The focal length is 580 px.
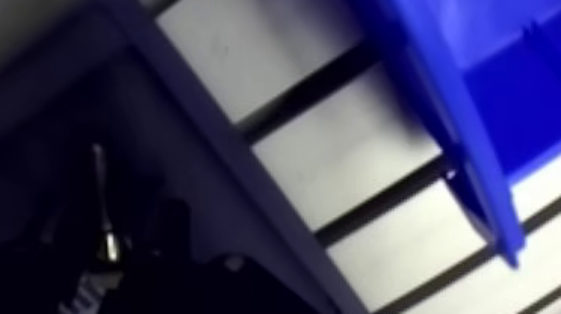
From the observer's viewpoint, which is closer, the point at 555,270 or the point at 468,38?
the point at 468,38

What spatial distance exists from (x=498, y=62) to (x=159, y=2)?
0.344 feet

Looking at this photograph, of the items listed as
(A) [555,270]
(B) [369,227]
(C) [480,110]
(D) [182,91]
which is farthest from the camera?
(A) [555,270]

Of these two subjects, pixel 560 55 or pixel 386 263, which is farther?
pixel 386 263

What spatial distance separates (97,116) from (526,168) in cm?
12.5

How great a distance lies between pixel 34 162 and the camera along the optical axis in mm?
167

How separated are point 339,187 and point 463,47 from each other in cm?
6.2

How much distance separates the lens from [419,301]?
226 mm

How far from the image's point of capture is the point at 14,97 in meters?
0.132

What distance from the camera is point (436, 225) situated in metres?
0.207

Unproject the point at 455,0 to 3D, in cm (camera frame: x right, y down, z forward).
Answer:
(5.3, -4.6, 16.3)

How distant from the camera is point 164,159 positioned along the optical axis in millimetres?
172

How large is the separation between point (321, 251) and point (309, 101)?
0.048 metres

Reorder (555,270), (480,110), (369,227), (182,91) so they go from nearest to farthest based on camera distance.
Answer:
(182,91), (480,110), (369,227), (555,270)

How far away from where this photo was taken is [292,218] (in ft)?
0.575

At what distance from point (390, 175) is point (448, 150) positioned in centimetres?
4.1

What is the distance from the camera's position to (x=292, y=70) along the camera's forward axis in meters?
0.171

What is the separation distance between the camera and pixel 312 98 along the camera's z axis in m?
0.181

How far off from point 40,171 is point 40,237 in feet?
0.110

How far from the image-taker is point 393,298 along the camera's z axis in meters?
0.222

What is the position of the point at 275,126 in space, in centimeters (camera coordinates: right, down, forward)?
(-0.1, -1.0, 18.1)

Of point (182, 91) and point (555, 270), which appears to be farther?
point (555, 270)

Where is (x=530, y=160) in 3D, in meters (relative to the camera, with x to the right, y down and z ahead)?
(0.072, 0.001, 0.155)
